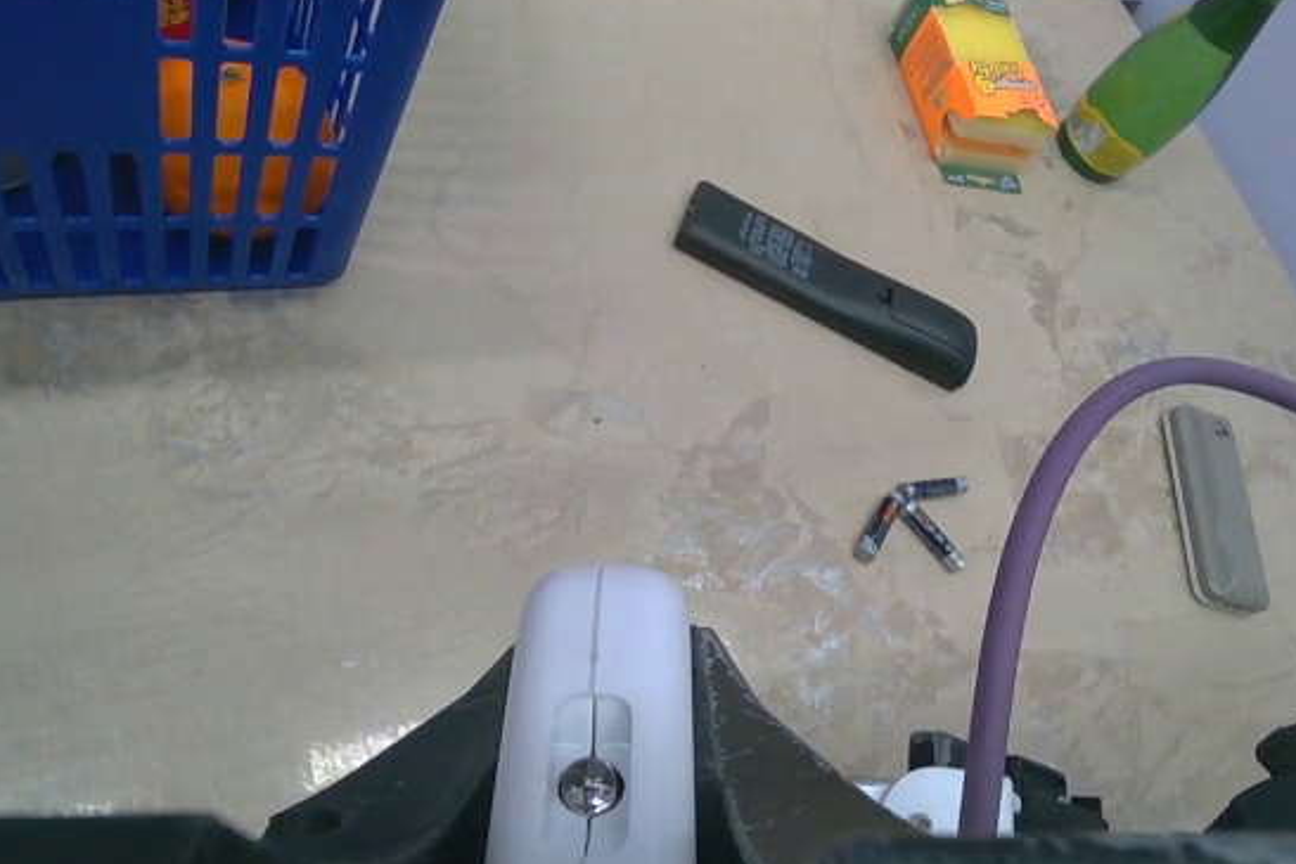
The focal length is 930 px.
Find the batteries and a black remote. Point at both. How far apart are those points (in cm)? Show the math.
Batteries: pixel (913, 521), depth ≈ 47.0 cm
Black remote: pixel (830, 318), depth ≈ 50.4 cm
Difference in the image plane ≈ 11.6 cm
Depth difference = 50.4 − 47.0 = 3.4 cm
Straight-line distance = √(difference in the image plane² + depth difference²) = √(11.6² + 3.4²) = 12.1 cm
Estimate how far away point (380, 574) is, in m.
0.363
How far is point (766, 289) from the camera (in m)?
0.498
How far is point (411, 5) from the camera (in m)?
0.267
